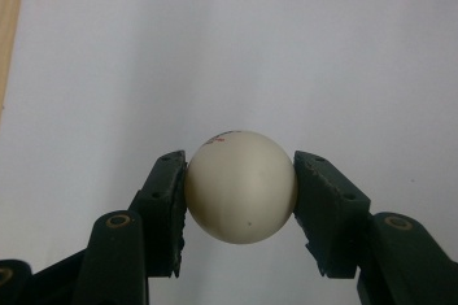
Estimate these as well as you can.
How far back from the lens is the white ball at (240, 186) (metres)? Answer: 0.079 metres.
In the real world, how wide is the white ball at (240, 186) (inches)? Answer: 1.4 inches.
